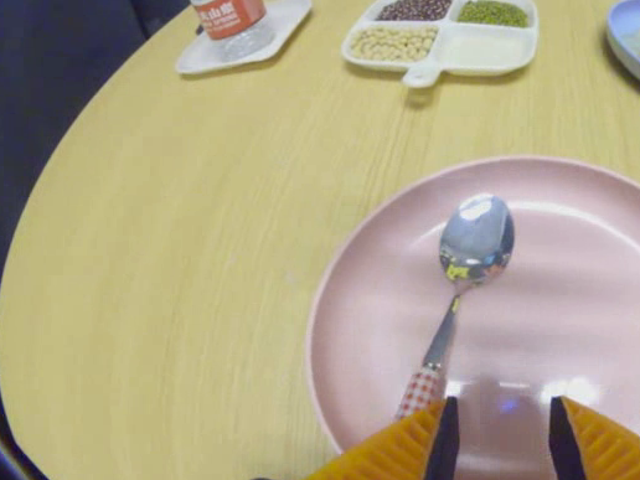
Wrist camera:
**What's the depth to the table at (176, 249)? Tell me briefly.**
From the viewpoint of this photo, the table at (176, 249) is 0.272 m away.

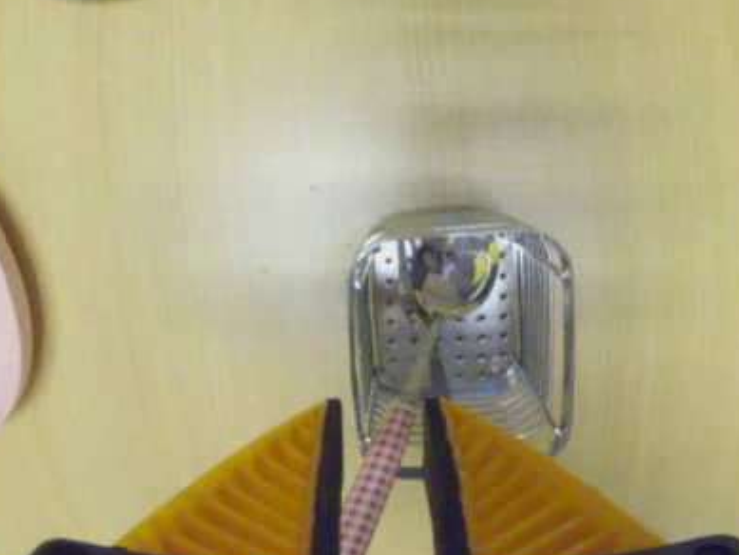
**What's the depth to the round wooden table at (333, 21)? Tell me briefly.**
From the viewpoint of this photo, the round wooden table at (333, 21) is 0.278 m away.

